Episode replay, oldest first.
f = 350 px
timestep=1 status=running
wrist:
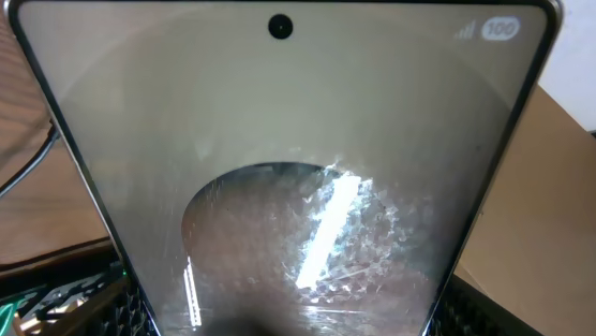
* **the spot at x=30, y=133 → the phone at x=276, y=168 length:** 21.7 centimetres.
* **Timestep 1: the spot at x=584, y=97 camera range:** 72.6 centimetres.
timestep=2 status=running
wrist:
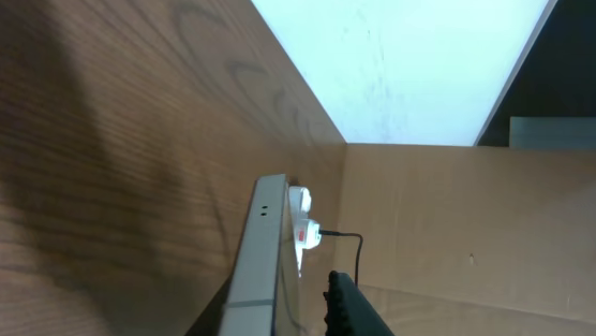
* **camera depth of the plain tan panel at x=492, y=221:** 90.6 centimetres.
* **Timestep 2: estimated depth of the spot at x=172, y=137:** 33.6 centimetres.
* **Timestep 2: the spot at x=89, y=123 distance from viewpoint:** 25.0 centimetres.
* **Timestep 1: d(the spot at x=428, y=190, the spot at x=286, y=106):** 3.4 centimetres.
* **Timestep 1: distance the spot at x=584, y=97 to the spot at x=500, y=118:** 88.9 centimetres.
